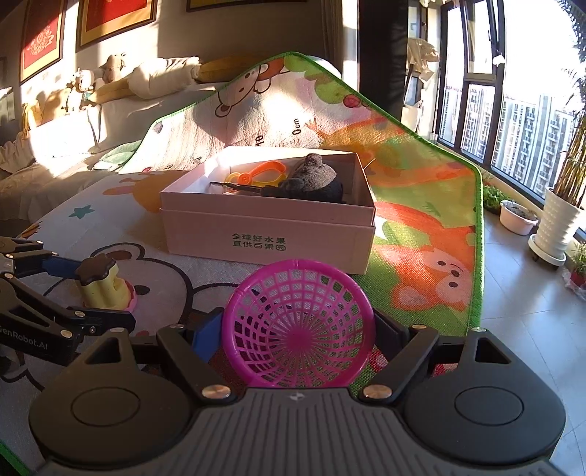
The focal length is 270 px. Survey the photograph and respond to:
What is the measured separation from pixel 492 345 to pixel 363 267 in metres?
0.178

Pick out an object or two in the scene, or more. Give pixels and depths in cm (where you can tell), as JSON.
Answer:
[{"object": "round pink mesh basket", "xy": [299, 330]}, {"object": "pink cardboard box", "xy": [267, 234], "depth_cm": 23.8}, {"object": "dark fuzzy plush toy", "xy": [311, 181], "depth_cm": 26.8}, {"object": "play mat", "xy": [421, 190], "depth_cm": 43.9}]

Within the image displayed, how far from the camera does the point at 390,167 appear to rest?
51.5 cm

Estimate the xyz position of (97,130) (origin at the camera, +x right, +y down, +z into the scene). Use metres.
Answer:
(-1.213, -0.713, 1.218)

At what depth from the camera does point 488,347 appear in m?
0.069

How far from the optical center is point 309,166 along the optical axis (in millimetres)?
288

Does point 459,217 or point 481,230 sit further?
point 459,217

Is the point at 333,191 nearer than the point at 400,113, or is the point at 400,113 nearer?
the point at 333,191

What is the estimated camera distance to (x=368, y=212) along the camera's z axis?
21.8 cm

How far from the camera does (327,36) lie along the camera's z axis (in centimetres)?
92.4

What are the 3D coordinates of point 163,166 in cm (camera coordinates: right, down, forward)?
(-41.9, -25.5, 75.9)

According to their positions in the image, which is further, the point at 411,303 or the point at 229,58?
the point at 229,58

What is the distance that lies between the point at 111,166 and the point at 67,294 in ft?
2.841

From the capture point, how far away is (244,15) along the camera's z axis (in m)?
1.093

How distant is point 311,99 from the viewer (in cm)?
62.6

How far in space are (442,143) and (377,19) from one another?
2.749 meters

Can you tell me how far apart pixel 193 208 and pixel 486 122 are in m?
3.222

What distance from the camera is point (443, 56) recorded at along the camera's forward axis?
269.1cm
